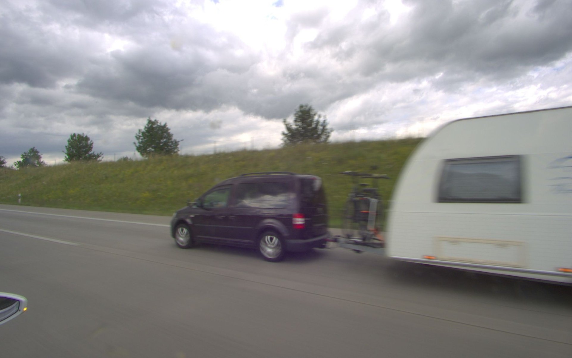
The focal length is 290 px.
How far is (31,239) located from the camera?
8.52m

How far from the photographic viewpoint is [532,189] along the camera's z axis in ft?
12.3

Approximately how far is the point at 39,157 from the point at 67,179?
44.6m

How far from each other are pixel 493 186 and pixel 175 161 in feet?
107

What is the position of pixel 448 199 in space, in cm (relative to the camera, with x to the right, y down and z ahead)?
(233, 29, 420)

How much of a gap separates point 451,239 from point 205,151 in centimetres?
3111

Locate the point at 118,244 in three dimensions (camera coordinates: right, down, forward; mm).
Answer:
(-4518, 1700, 7854)

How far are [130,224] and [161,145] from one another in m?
34.2

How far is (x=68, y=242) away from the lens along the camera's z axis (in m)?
8.17

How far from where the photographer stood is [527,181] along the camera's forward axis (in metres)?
3.97

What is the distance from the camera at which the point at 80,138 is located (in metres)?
57.8

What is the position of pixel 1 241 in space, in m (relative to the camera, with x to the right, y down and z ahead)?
(-8.08, 1.71, 8.29)

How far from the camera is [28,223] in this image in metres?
12.5

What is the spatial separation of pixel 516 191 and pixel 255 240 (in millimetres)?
4538

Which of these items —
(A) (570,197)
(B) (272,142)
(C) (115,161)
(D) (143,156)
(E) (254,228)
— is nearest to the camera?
(A) (570,197)

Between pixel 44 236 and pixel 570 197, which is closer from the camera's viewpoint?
pixel 570 197

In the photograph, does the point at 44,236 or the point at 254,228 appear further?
the point at 44,236

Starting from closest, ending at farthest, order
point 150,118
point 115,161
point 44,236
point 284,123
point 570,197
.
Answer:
point 570,197
point 44,236
point 284,123
point 115,161
point 150,118

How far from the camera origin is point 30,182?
43.9 m

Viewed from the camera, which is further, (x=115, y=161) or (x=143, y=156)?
(x=115, y=161)

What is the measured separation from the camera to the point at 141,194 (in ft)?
84.8

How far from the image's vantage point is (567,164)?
3.61 m

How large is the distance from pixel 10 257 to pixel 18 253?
0.38 m
